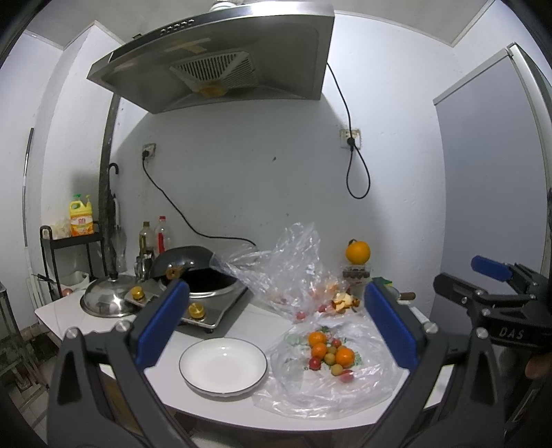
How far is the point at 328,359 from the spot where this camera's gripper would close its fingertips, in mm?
368

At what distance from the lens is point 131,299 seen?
48.7 cm

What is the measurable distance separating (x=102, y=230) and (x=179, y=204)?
20.40 inches

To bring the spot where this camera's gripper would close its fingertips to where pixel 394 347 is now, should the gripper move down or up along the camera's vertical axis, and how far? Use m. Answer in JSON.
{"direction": "down", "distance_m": 0.021}

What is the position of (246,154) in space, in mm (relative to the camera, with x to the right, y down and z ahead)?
(-125, -298, 885)

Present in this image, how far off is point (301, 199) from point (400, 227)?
47.0cm

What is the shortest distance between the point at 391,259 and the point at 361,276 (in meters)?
0.222

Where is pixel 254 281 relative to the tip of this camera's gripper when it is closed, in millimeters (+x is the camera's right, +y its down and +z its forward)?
(-66, 152, 526)

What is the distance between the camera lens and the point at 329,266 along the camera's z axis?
874 mm

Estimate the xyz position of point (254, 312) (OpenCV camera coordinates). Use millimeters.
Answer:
(-65, 283, 621)

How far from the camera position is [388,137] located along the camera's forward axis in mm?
809

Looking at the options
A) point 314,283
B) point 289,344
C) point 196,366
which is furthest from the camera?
point 314,283

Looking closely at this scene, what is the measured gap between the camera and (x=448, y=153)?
0.553m

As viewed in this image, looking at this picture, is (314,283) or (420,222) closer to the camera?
(314,283)

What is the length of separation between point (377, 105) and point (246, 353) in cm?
108.2

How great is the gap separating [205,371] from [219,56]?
36.87 inches

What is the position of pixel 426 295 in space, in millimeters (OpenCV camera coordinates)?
(770, 372, 825)

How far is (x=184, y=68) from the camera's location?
609 mm

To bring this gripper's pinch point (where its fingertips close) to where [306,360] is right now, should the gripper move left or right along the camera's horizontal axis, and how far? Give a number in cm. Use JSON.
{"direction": "right", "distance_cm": 7.1}

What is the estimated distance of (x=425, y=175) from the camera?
79.7cm

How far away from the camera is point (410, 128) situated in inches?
31.10

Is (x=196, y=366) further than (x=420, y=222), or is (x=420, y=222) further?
(x=420, y=222)

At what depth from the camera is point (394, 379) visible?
0.926 ft

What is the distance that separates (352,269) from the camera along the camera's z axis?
0.765m

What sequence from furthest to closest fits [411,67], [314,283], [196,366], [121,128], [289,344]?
1. [121,128]
2. [411,67]
3. [314,283]
4. [289,344]
5. [196,366]

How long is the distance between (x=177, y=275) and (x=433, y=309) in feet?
3.100
